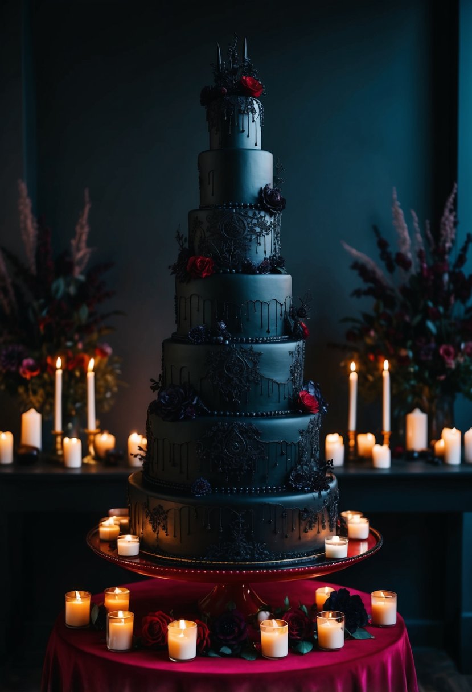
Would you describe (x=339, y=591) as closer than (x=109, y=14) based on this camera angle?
Yes

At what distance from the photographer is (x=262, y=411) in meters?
2.87

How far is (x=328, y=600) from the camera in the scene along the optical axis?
9.07 ft

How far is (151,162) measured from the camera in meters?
4.49

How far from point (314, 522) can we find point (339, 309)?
1898mm

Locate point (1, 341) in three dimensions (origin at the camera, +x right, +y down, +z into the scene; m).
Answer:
(-1.15, -0.02, 4.17)

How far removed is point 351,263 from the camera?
4.56 meters

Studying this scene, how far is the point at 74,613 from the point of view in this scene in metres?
2.76

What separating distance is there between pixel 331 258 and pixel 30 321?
1607 millimetres

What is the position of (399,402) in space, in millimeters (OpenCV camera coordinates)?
(830, 287, 4285)

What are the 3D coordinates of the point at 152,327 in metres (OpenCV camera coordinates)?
(-0.45, -0.10, 4.54)

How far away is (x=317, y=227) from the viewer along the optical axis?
454 centimetres

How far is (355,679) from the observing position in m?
2.52

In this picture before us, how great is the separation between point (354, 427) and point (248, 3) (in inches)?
89.4

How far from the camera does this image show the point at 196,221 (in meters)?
2.98

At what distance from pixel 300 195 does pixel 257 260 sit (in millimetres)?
1653

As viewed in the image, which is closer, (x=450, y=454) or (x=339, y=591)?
(x=339, y=591)

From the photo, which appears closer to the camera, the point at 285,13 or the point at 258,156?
the point at 258,156

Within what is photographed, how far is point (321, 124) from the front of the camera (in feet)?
14.8

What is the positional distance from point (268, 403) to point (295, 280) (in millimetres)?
1752

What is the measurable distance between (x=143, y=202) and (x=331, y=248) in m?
1.03
